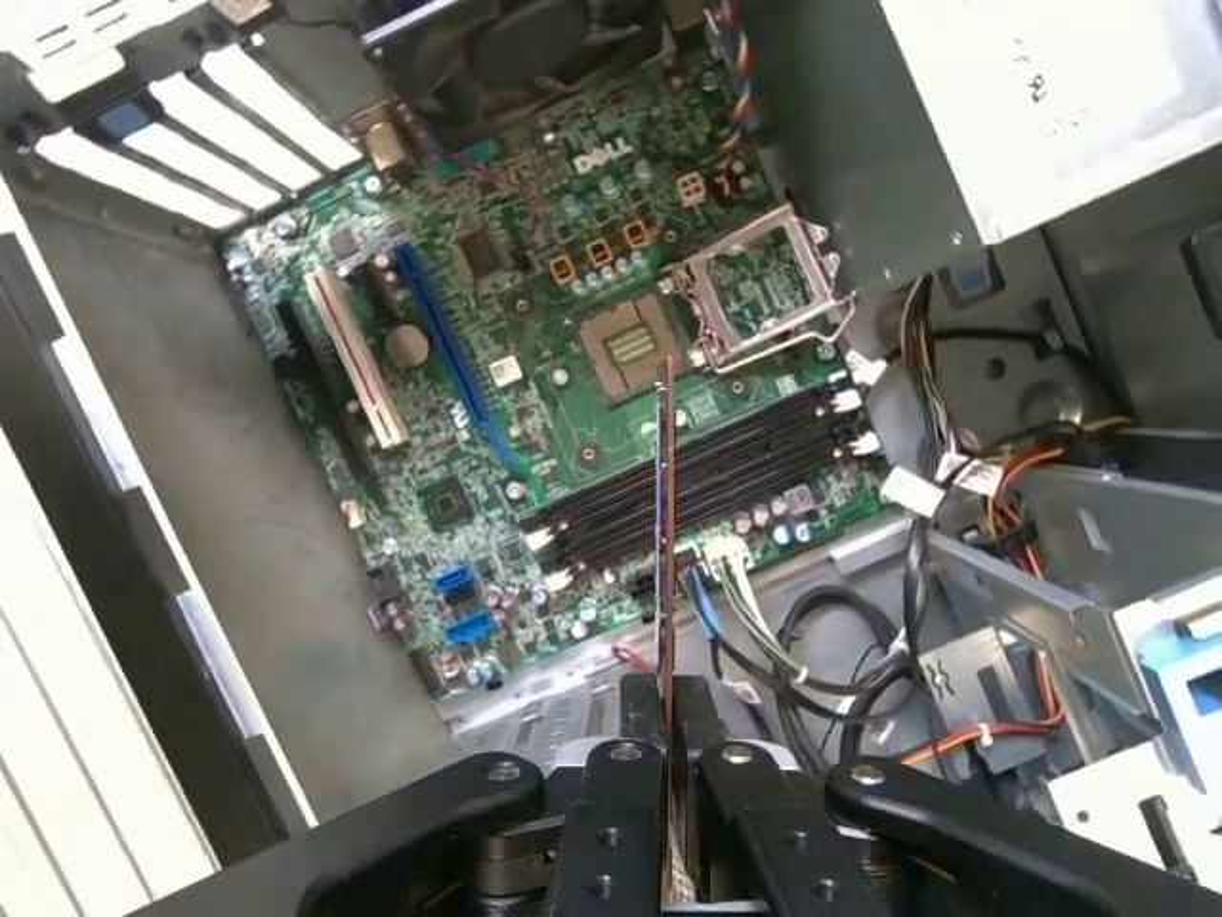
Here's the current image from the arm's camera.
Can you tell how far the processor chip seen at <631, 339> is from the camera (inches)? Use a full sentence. From the viewpoint of this photo, the processor chip seen at <631, 339> is 13.7 in away.
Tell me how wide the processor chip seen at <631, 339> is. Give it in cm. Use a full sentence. The physical width of the processor chip seen at <631, 339> comes out to 3.9 cm.
